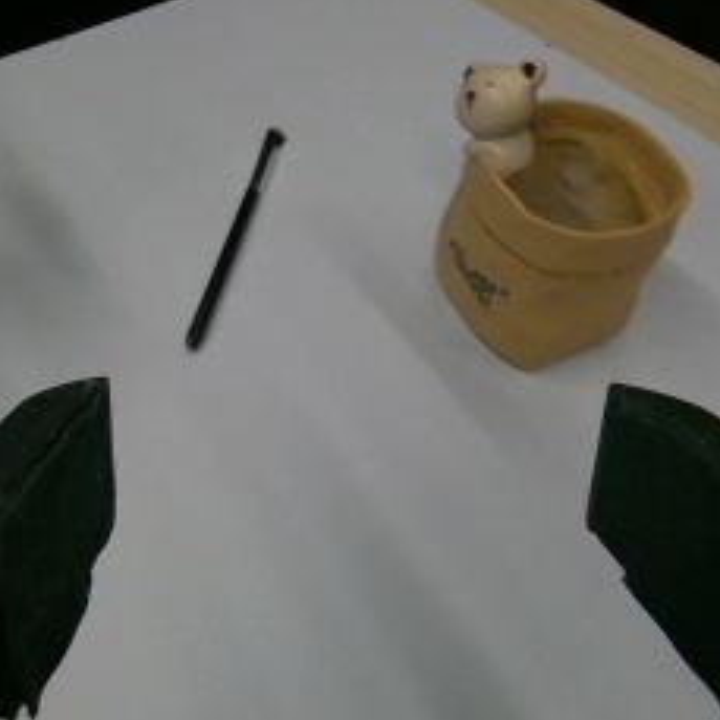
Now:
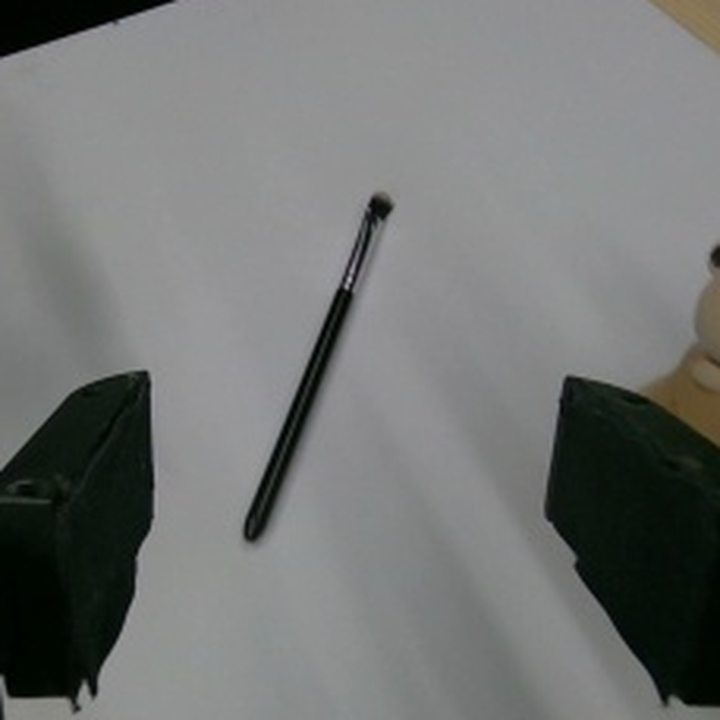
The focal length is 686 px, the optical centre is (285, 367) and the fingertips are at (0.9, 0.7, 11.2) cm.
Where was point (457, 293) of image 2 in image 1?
[336, 186]
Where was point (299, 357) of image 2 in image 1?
[221, 235]
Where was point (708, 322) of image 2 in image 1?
[461, 107]
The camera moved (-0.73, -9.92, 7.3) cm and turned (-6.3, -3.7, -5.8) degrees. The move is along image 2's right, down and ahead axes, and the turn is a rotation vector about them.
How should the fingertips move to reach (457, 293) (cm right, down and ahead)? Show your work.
Match in image 1: (336, 186)
Lens distortion: small
With the camera's turn undone = (336, 186) rotated by (6.3, 3.7, 5.8) degrees = (406, 110)
Shift in y = 110 - 293 = -183 px
Pixels from centre = 110 - 367 = -257 px
Depth = (focal length * move down - pixels from centre * move ahead) / shift = (686 * (-9.92) - (-257) * 7.3) / (-183) = (-6805.12 - (-1876.1)) / (-183) = -4929.02 / (-183) = 26.9 cm
Right of the camera = (x - centre x) * depth / focal length = (457 - 285) * 26.9 / 686 = 6.7 cm
Down from the camera = (y - centre y) * depth / focal length = (293 - 367) * 26.9 / 686 = -2.9 cm
From the fingertips = (right, down, depth) - fingertips = (6.7, -2.9, 26.9) - (0.9, 0.7, 11.2) = (5.8, -3.6, 15.7) cm
Between the fingers? no
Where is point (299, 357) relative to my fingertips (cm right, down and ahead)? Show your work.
Match in image 1: (221, 235)
Lens distortion: small
With the camera's turn undone = (221, 235) rotated by (6.3, 3.7, 5.8) degrees = (282, 152)
Shift in y = 152 - 357 = -205 px
Pixels from centre = 152 - 367 = -215 px
Depth = (focal length * move down - pixels from centre * move ahead) / shift = (686 * (-9.92) - (-215) * 7.3) / (-205) = (-6805.12 - (-1569.5)) / (-205) = -5235.62 / (-205) = 25.5 cm
Right of the camera = (x - centre x) * depth / focal length = (299 - 285) * 25.5 / 686 = 0.5 cm
Down from the camera = (y - centre y) * depth / focal length = (357 - 367) * 25.5 / 686 = -0.4 cm
From the fingertips = (right, down, depth) - fingertips = (0.5, -0.4, 25.5) - (0.9, 0.7, 11.2) = (-0.4, -1.1, 14.3) cm
Between the fingers? no
